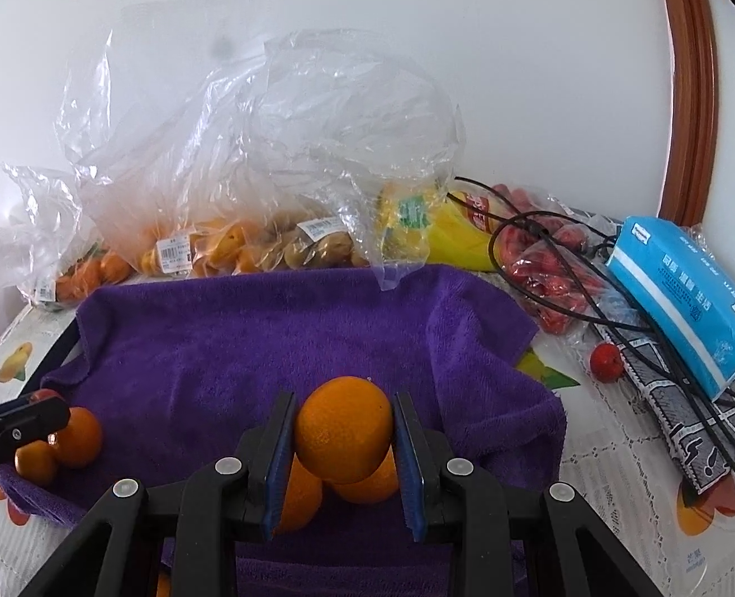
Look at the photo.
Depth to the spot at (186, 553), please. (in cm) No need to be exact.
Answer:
4 cm
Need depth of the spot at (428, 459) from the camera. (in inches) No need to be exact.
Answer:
3 in
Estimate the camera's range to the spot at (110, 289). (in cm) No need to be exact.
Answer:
26 cm
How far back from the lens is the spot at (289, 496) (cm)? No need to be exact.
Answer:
12 cm
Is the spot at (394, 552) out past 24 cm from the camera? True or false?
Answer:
False
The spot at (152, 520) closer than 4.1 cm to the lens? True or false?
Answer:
False
